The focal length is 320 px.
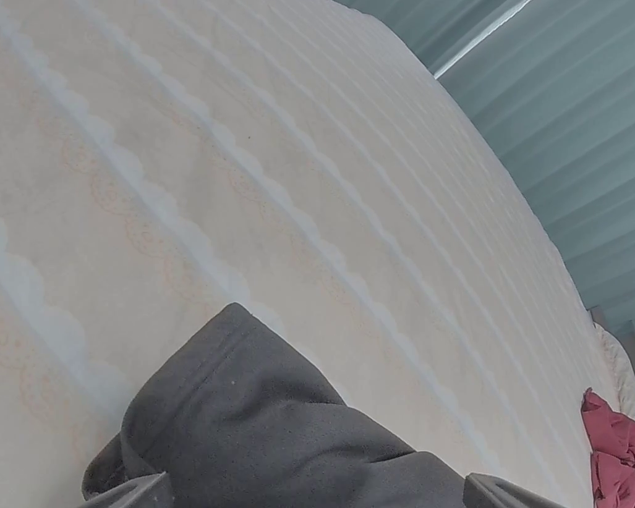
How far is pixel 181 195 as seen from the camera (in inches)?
6.63

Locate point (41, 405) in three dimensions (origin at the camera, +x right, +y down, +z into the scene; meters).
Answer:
(-0.099, 0.048, 0.082)

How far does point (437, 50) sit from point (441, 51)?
1.8 cm

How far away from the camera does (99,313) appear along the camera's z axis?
4.45 inches

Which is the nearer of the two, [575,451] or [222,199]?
[222,199]

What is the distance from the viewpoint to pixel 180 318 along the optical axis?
133 millimetres

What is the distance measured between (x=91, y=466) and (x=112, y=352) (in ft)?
0.15

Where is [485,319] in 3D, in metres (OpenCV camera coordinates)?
(0.190, 0.067, 0.332)

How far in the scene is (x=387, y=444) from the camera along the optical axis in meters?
0.14

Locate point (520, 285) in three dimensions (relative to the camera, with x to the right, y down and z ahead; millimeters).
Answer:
(350, 42, 496)

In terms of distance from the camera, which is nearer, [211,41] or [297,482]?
[297,482]

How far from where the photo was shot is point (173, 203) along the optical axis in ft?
0.54

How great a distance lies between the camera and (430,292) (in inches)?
10.96

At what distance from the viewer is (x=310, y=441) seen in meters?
0.12

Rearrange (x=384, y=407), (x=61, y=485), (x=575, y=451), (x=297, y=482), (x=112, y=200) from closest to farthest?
(x=61, y=485) < (x=297, y=482) < (x=112, y=200) < (x=384, y=407) < (x=575, y=451)

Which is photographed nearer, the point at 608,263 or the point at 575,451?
the point at 575,451

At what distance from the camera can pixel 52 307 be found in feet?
0.34

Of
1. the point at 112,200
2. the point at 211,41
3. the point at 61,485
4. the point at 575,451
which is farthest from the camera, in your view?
the point at 575,451

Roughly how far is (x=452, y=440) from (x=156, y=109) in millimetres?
308

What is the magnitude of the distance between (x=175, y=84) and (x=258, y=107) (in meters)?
0.07

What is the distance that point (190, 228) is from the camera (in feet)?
0.53

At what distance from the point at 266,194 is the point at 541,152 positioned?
1.49 meters

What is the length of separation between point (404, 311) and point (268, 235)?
120 millimetres
